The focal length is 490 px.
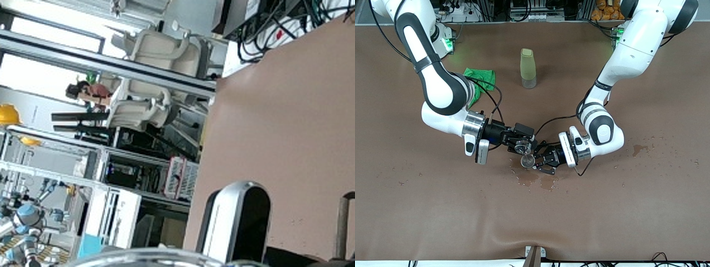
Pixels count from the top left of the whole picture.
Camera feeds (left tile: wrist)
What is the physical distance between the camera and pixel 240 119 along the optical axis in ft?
3.677

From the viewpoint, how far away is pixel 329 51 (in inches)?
30.88

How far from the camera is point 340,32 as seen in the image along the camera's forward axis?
761mm

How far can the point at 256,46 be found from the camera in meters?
1.081

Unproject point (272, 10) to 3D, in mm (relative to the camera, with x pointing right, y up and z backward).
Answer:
(194, 251, -992)

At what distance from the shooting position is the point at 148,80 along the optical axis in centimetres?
135.0

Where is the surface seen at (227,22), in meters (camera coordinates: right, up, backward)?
(0.132, 0.288, -1.263)

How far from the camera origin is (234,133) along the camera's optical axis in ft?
3.731

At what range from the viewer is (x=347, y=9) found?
2.482 feet

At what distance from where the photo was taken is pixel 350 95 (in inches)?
27.20

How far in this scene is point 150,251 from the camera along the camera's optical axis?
0.511ft

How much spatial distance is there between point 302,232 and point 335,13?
366 millimetres

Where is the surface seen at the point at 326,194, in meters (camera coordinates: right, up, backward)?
(0.213, -0.086, -0.693)
